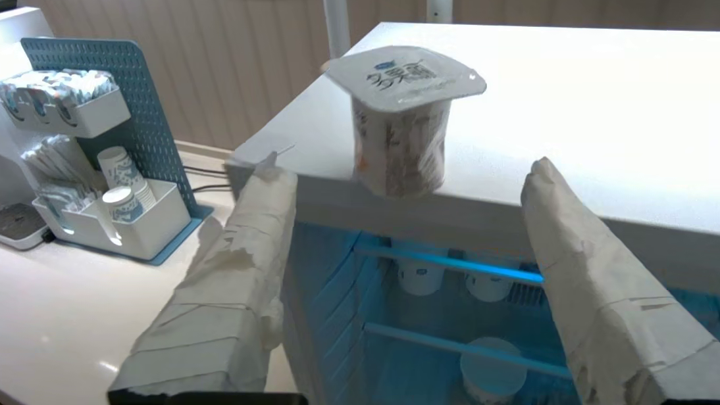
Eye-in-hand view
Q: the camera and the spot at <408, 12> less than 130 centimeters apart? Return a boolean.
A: true
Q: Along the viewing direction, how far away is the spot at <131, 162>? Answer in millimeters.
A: 921 millimeters.
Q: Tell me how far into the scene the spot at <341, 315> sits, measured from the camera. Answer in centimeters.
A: The spot at <341, 315> sits about 42.5 centimeters away.
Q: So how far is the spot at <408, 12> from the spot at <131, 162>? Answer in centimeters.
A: About 64.6 centimeters, straight-line.
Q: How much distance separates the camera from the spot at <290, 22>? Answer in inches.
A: Depth: 35.0 inches.
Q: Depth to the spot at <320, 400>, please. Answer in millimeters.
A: Close to 442 millimeters.
